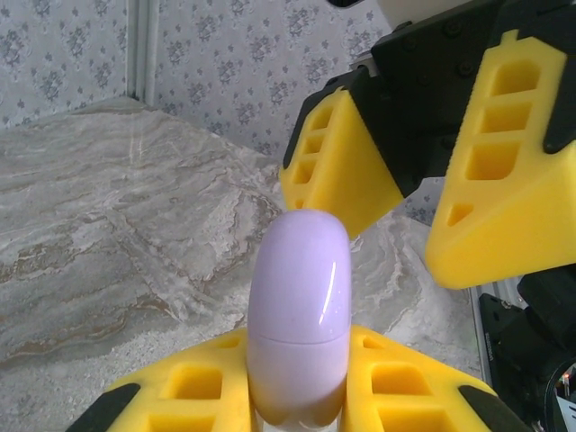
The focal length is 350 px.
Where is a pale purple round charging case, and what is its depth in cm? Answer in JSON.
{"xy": [299, 310], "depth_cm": 6.1}
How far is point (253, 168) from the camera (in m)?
0.623
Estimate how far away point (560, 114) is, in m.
0.076
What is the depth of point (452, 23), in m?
0.116
